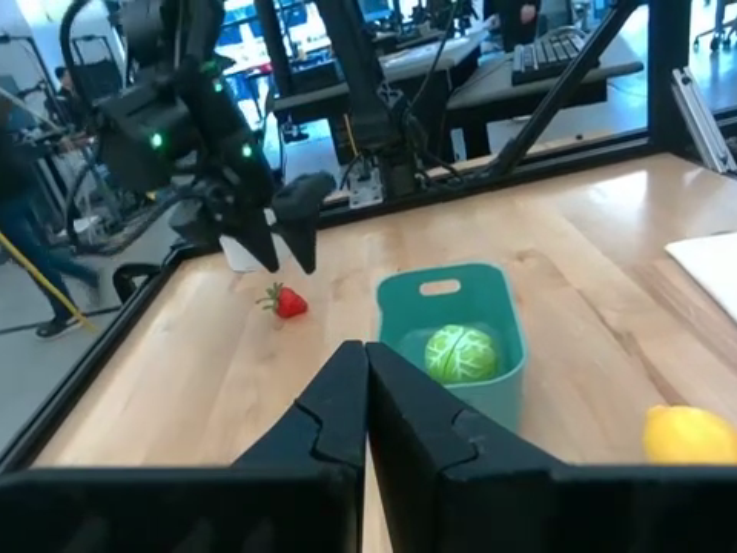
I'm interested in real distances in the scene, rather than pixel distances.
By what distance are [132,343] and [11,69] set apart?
4.850m

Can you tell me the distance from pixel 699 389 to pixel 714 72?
13.454 feet

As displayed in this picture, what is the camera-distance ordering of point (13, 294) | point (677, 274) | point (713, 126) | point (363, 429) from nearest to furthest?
point (363, 429) < point (677, 274) < point (713, 126) < point (13, 294)

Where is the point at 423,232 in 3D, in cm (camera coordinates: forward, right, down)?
(65.8, 6.9, -5.7)

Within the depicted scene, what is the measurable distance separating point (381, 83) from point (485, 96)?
450 millimetres

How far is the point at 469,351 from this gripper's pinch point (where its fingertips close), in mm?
253

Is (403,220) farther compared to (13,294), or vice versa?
(13,294)

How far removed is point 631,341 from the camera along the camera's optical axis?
38.6cm

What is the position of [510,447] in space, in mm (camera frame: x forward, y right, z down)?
(64, 18, 21)

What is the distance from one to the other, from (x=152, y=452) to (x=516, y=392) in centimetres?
28.2

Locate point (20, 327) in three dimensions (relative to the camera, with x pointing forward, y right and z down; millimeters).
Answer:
(2931, -2199, 325)

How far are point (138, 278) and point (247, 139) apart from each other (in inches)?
14.49

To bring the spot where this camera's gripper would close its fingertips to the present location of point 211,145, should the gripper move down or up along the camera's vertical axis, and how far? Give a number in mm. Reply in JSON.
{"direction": "up", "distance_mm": 134}

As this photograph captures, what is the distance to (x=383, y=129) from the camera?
0.671m

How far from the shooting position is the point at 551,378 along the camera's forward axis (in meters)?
0.370

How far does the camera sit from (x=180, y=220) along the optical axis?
0.414 metres

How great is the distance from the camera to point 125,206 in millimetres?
4450

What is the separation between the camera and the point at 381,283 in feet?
1.405

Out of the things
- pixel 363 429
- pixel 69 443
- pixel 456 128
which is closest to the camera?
pixel 363 429

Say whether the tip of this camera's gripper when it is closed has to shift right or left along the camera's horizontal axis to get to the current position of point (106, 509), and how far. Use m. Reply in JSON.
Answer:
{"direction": "left", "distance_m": 0.019}

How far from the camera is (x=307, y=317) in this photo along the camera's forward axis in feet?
1.730

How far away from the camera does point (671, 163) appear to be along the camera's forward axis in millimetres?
671

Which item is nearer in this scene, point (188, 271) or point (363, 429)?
point (363, 429)

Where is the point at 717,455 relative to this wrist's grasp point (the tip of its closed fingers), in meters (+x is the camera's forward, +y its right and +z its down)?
(0.140, 0.165, 0.065)

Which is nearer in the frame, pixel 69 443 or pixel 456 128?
pixel 69 443

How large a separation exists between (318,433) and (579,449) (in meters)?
0.292

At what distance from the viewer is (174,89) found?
1.281ft
